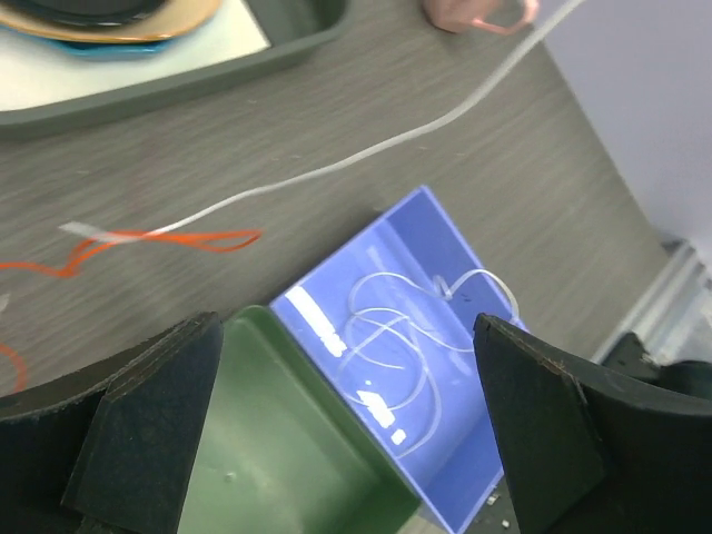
1. For this photo, is the spot at (355, 170) or the spot at (60, 263) closer to the camera?
The spot at (60, 263).
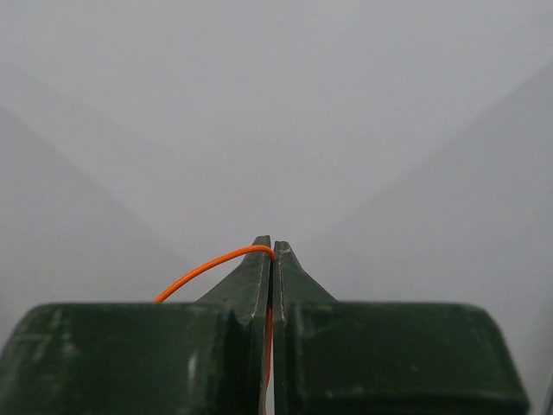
2. For this photo, is the spot at (384, 29) or the spot at (74, 163) closer to the camera?
The spot at (384, 29).
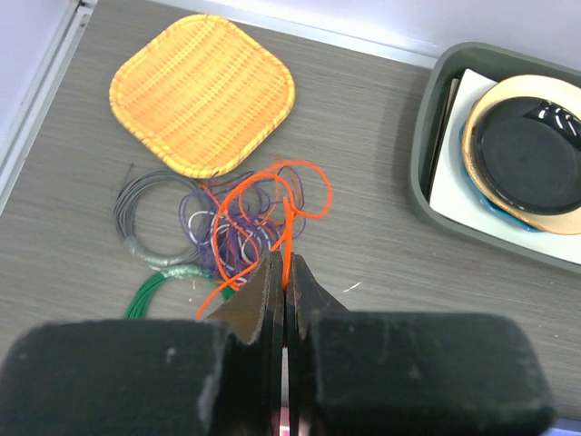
3. For this photo, is the spot at (79, 391) or the spot at (250, 72) closer to the camera?
The spot at (79, 391).
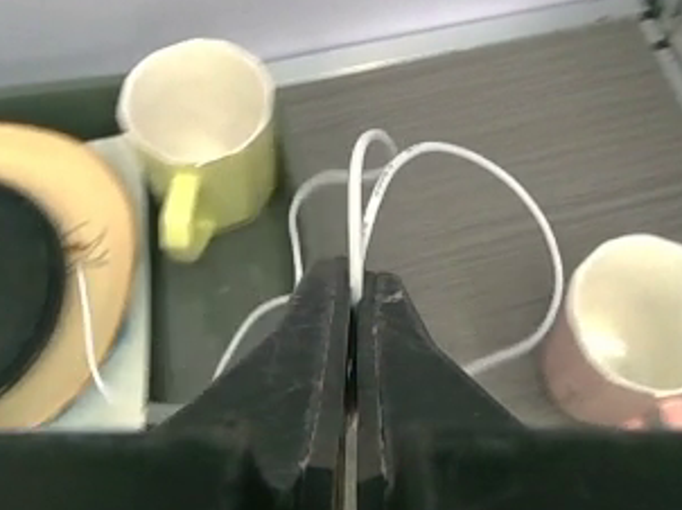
4. For this photo, is the spot at (333, 418) or the spot at (653, 174) closer to the camera?
The spot at (333, 418).
